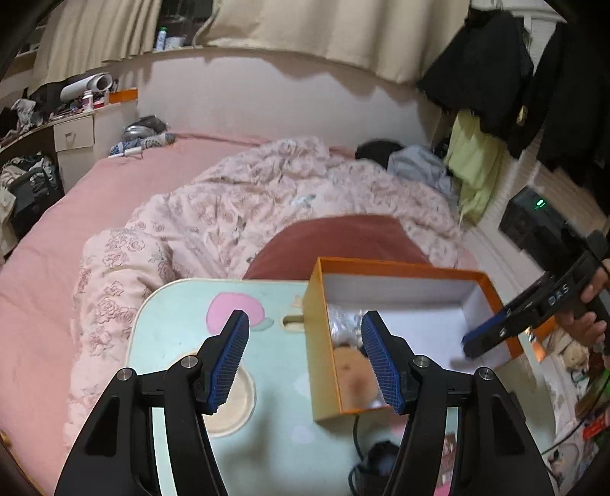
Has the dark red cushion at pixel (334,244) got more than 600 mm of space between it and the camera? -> No.
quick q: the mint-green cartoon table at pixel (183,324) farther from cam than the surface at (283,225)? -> No.
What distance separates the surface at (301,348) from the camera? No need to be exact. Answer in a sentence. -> Looking through the camera, the surface at (301,348) is about 208 mm away.
